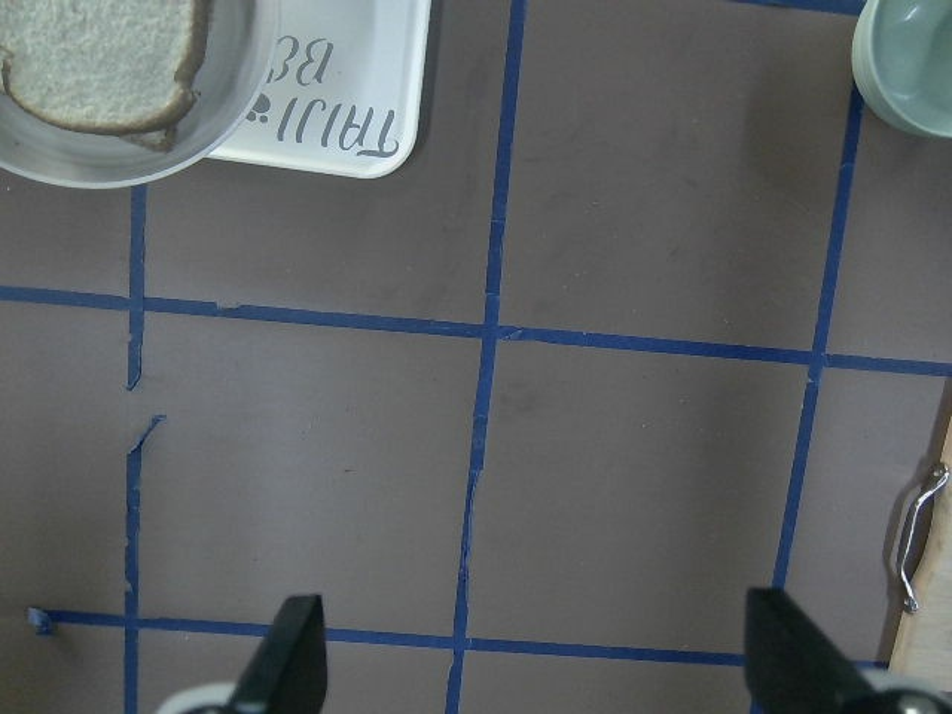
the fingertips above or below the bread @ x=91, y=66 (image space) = below
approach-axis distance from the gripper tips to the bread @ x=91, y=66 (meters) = 0.204
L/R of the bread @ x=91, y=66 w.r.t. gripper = left
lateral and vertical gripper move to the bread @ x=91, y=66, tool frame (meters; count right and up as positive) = (-0.206, 0.182)
